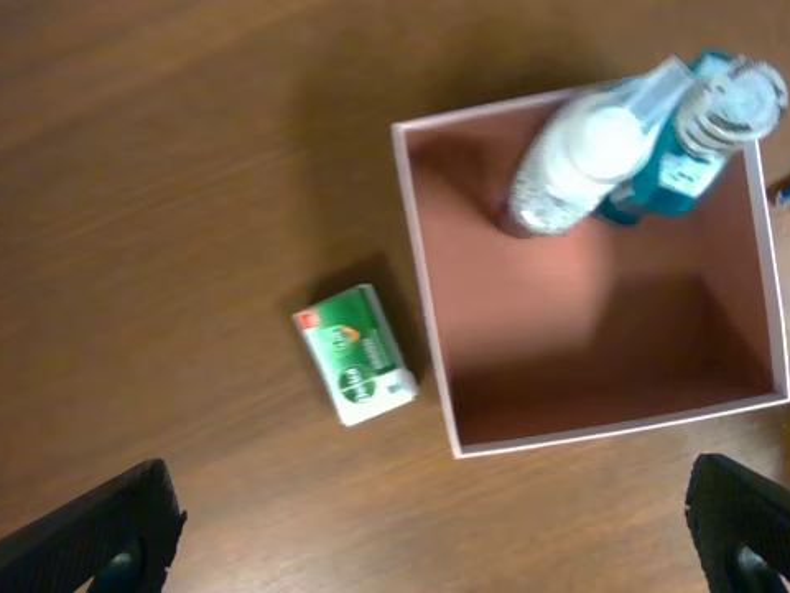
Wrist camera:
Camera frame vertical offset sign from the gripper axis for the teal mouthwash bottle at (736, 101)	up
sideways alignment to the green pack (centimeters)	left by 5.0
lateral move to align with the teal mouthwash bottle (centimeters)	right by 11.4
